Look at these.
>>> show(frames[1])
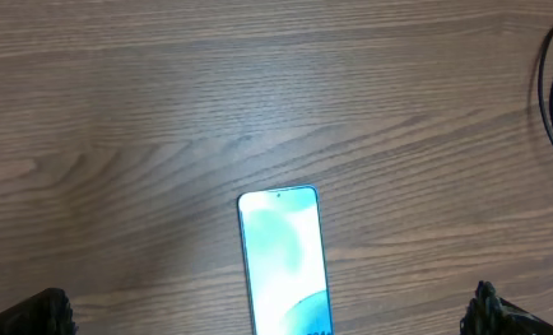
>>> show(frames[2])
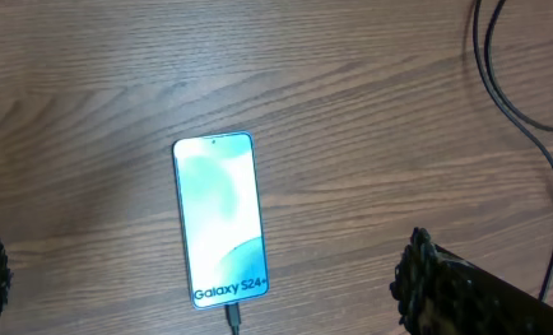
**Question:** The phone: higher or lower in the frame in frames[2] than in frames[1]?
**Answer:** higher

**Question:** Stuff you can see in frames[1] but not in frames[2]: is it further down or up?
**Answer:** up

